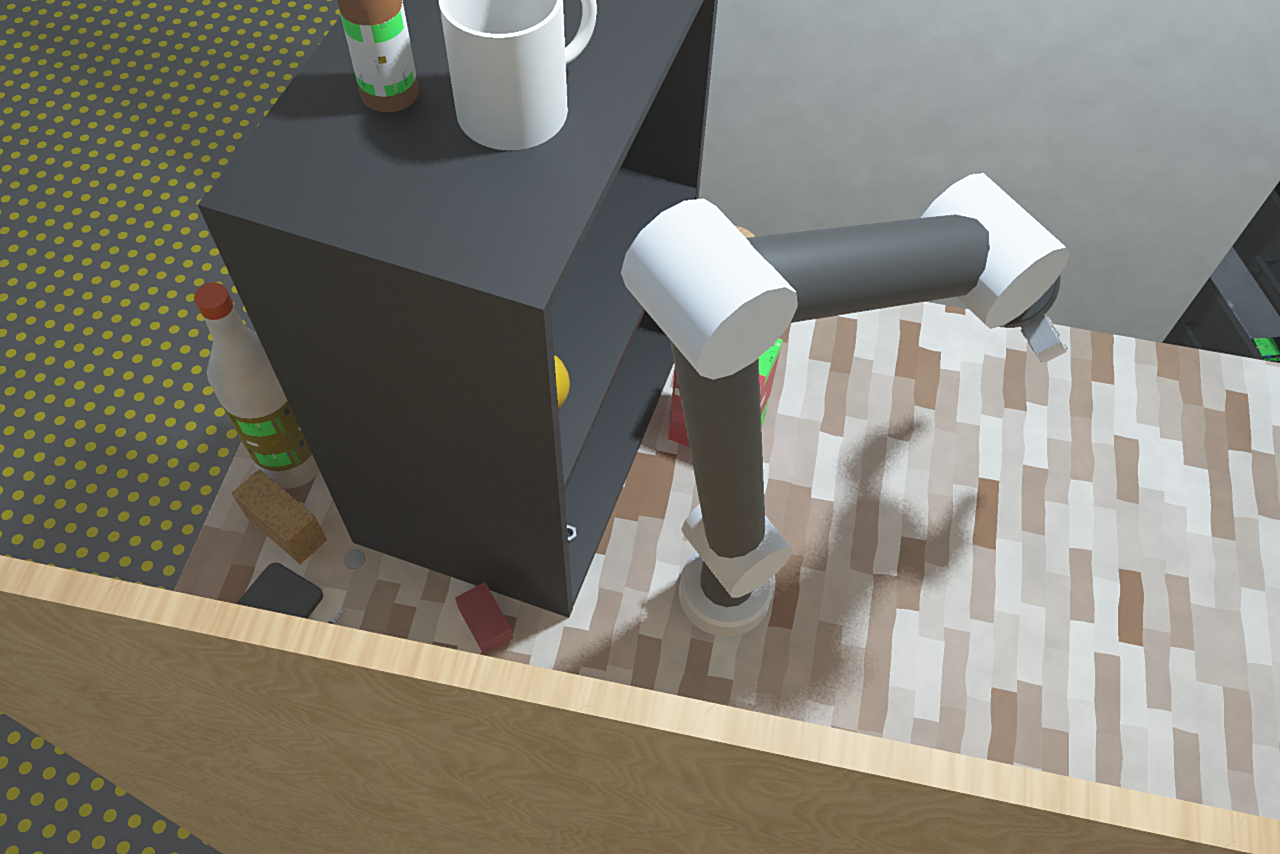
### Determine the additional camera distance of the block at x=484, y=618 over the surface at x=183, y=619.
Around 20.6 inches deeper.

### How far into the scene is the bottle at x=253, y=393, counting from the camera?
I'd estimate 43.0 inches.

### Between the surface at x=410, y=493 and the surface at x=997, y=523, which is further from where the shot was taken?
The surface at x=997, y=523 is further.

